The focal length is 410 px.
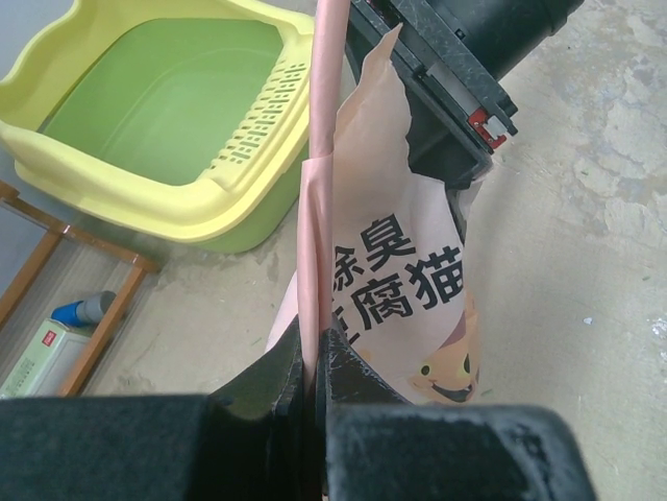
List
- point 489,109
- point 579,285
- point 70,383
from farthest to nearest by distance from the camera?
point 70,383, point 579,285, point 489,109

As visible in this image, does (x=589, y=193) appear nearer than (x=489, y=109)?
No

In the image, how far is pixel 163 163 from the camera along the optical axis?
51.8cm

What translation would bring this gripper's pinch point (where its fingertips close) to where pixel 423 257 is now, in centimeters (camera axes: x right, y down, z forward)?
(4.3, -2.4, 2.0)

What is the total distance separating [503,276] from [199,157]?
37.7 cm

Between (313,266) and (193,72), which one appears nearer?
(313,266)

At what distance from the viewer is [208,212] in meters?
0.33

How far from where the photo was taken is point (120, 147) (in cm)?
55.3

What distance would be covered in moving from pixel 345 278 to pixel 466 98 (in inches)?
3.86

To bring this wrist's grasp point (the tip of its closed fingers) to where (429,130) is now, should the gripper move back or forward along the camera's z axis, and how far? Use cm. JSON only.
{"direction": "forward", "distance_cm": 4.1}

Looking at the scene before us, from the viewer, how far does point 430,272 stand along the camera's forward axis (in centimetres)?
17.0

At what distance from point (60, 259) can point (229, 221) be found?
30.8 cm

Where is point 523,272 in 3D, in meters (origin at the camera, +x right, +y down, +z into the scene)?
(0.154, 0.016, 0.335)

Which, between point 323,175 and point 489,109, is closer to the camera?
point 323,175

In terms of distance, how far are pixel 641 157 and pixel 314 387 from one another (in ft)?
1.26

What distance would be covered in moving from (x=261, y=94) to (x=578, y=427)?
0.38m

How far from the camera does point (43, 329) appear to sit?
1.255ft

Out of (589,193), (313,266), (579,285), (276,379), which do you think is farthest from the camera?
(589,193)

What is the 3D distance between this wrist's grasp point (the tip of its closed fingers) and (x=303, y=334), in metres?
0.03

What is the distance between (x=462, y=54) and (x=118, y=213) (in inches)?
13.03

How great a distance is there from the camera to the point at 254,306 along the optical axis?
1.300 feet

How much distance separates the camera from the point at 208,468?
1.38 inches

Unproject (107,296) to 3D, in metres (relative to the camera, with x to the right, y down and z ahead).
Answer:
(-0.241, 0.045, 0.421)

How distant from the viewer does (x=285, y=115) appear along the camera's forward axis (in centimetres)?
35.6

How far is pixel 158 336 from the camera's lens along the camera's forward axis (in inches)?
16.30

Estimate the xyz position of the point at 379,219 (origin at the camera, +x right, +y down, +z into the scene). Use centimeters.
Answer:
(1.6, -1.3, 15.6)

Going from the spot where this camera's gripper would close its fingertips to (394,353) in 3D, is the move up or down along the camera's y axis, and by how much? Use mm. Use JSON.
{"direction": "down", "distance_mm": 19}
